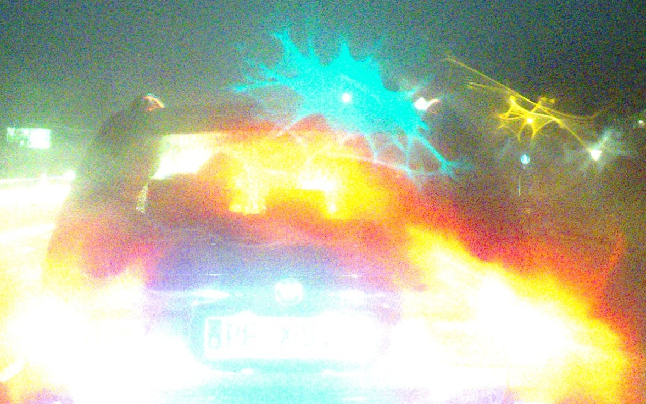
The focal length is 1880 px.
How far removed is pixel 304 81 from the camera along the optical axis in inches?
235

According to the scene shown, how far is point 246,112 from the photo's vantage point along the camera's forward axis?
5.97 metres

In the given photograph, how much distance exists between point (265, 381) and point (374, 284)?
451mm

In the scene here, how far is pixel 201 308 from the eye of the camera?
5850 mm

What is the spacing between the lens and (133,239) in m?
5.89

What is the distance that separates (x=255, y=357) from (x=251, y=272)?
261 mm

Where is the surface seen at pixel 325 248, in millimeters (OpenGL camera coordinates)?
(8, -145, -5864)

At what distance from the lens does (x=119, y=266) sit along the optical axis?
19.3 feet

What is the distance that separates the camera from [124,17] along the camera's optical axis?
585cm

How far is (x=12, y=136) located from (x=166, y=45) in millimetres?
552

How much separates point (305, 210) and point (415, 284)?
410 millimetres

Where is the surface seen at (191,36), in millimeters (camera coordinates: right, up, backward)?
(-412, 516, -5899)

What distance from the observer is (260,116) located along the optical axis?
6.08m

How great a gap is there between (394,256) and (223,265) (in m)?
0.53

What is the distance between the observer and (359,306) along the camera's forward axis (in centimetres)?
588

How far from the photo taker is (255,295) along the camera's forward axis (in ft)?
19.3

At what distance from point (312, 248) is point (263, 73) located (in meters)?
0.56

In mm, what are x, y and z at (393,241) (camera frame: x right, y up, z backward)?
(218, -122, -5837)
